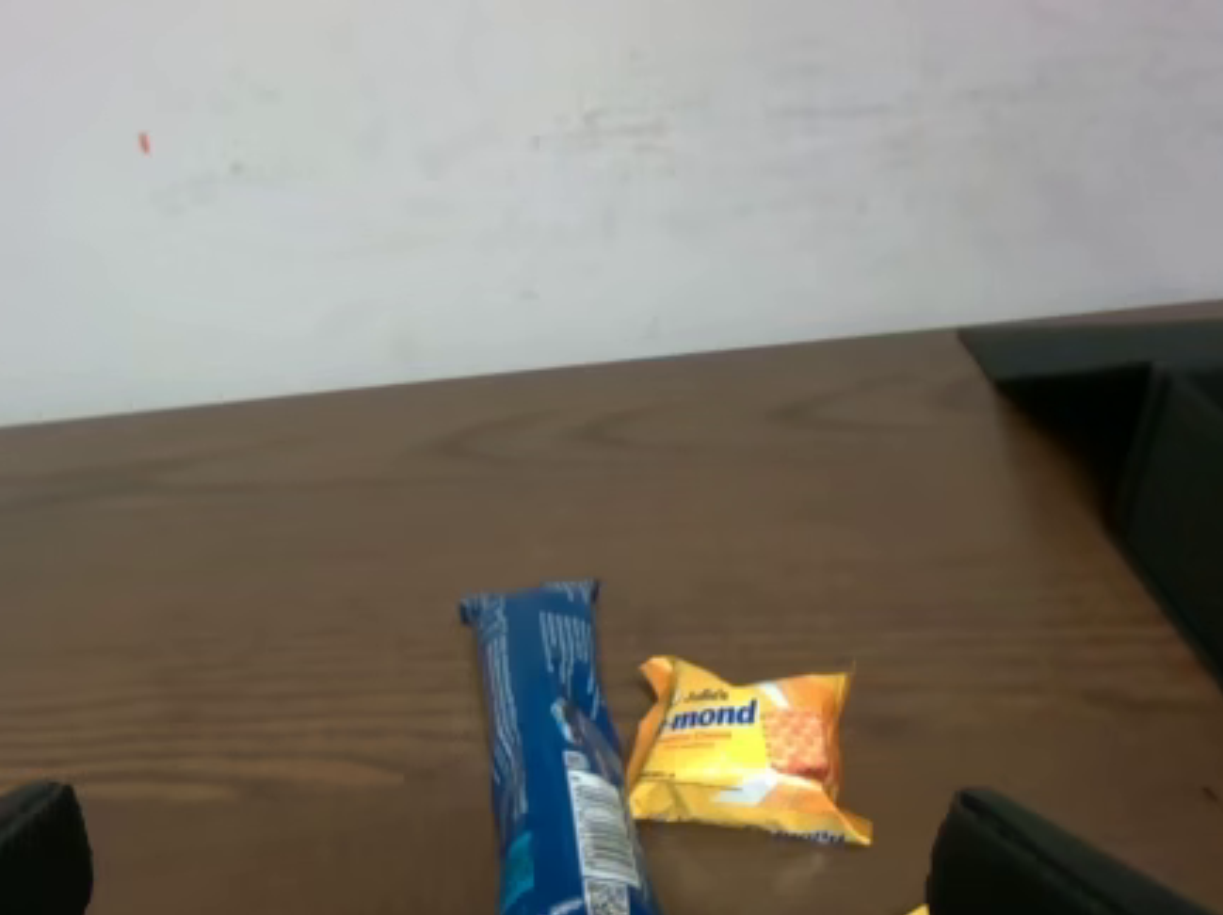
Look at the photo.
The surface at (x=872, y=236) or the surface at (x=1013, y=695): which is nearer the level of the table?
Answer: surface at (x=1013, y=695)
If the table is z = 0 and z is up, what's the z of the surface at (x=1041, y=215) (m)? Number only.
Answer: 0.066
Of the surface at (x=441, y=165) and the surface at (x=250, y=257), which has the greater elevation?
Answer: surface at (x=441, y=165)
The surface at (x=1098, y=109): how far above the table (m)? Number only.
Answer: 0.126
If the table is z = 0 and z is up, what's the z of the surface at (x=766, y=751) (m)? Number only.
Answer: 0.028
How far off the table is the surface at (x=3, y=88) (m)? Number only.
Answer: 0.204
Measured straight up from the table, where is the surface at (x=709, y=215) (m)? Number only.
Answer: 0.087
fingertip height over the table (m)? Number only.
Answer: 0.167
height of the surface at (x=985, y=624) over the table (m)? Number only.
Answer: 0.000
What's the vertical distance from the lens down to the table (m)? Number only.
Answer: 0.245
